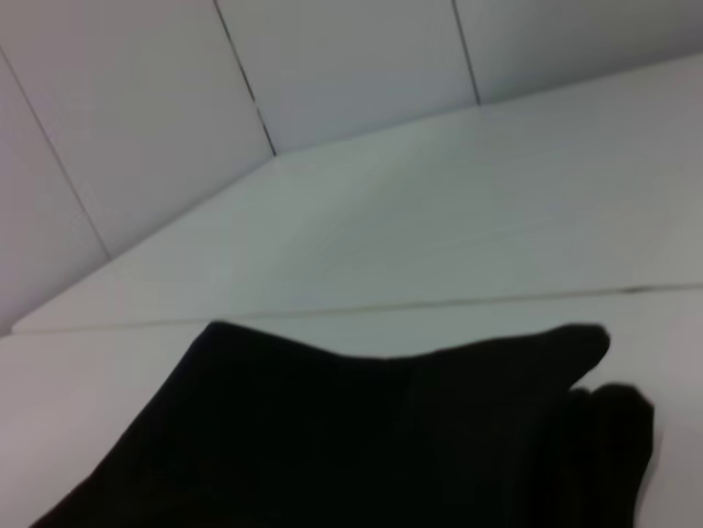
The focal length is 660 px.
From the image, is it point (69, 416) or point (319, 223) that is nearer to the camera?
point (69, 416)

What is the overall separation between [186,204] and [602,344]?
0.82m

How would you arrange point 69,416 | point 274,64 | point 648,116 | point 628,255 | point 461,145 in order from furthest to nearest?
point 274,64
point 461,145
point 648,116
point 69,416
point 628,255

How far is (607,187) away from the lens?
54.2 cm

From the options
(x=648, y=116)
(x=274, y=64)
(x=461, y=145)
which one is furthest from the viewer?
(x=274, y=64)

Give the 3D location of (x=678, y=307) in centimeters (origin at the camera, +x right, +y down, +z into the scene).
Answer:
(16.9, 2.2, 35.4)

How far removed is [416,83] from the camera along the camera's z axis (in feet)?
3.36

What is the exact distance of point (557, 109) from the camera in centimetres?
82.9

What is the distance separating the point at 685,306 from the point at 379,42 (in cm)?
77.1

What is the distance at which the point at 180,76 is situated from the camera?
104.9 centimetres

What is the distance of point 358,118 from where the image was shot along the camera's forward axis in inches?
43.46

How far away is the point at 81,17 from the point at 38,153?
204mm

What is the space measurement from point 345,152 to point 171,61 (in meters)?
0.30

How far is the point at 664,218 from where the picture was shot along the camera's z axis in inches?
17.96

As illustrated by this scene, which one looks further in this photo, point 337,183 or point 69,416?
point 337,183

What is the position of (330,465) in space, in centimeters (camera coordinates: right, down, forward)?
(-1.3, 9.5, 31.9)

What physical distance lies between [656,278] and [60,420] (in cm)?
42.3

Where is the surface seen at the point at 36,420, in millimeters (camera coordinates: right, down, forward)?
(-247, 119, 518)

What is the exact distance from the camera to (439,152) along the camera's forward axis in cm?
83.9

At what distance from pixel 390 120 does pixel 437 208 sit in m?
0.47

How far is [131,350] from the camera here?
585 millimetres

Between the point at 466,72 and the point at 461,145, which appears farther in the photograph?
the point at 466,72

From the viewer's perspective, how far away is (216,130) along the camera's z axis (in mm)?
1108
